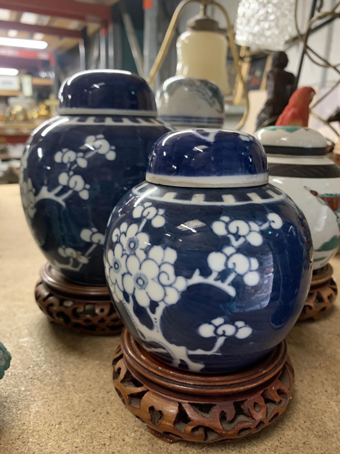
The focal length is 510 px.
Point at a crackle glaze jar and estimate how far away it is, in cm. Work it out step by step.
Location: (207, 253)
Endpoints: (202, 129), (215, 371)
Size in the image = √((215 - 202)² + (371 - 129)²) = 242 px
Physical size ≈ 15.7 cm
Depth = focal length × physical size / size in the image = 510 × 15.7 / 242 = 33.1 cm
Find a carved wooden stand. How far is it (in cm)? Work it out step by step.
Location: (201, 395)
Endpoints: (116, 389), (288, 402)
Size in the image = √((288 - 116)² + (402 - 389)²) = 172 px
Physical size ≈ 11.9 cm
Depth = focal length × physical size / size in the image = 510 × 11.9 / 172 = 35.3 cm
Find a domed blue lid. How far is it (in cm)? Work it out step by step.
Location: (207, 159)
Endpoints: (148, 159), (266, 161)
Size in the image = √((266 - 148)² + (161 - 159)²) = 118 px
Physical size ≈ 7.8 cm
Depth = focal length × physical size / size in the image = 510 × 7.8 / 118 = 33.7 cm
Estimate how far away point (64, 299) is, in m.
0.470
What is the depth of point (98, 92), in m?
0.439
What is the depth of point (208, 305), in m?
0.322
